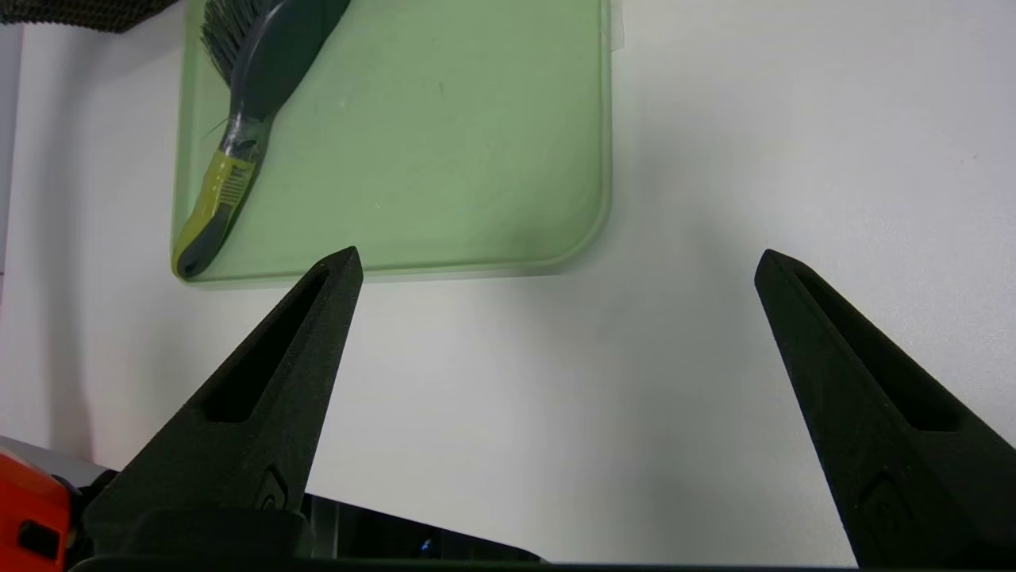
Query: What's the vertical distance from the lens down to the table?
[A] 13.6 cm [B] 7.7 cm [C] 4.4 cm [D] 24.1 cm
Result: [D] 24.1 cm
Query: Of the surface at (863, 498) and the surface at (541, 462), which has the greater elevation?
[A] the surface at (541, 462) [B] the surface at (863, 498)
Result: [B] the surface at (863, 498)
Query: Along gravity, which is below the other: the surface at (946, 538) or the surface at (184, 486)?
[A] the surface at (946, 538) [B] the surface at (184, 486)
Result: [A] the surface at (946, 538)
